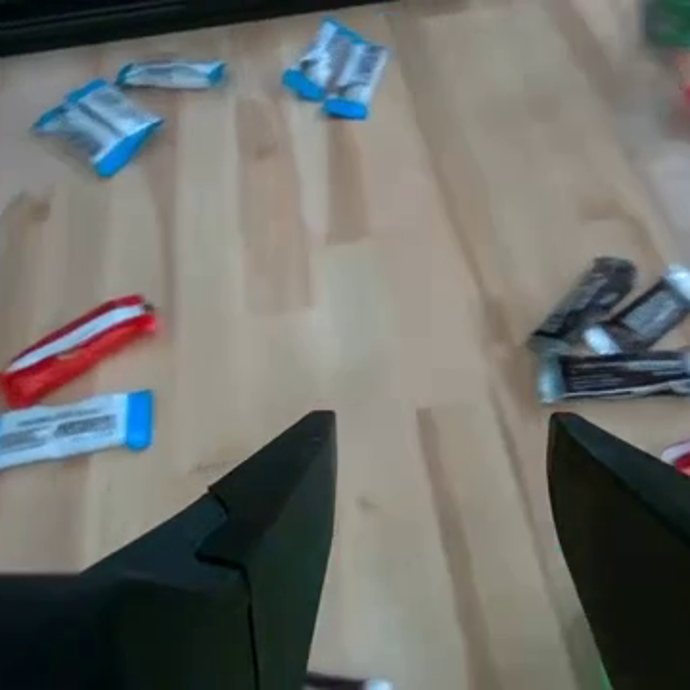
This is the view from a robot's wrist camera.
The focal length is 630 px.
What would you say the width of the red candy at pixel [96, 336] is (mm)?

28 millimetres

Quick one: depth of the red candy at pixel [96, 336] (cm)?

36.0 centimetres

